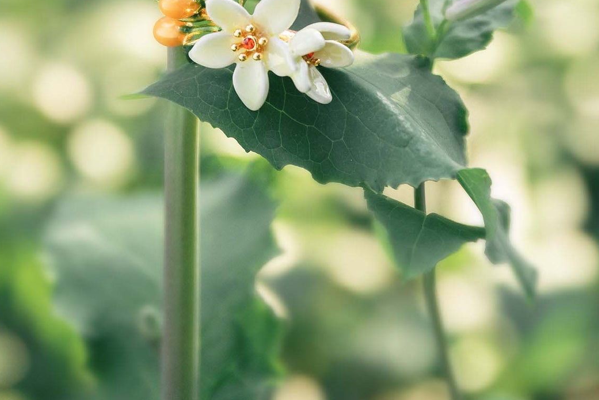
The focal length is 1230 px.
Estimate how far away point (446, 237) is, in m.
0.132
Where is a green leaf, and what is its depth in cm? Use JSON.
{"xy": [342, 130], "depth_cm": 13.5}
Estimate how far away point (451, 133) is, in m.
0.142
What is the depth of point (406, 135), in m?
0.131
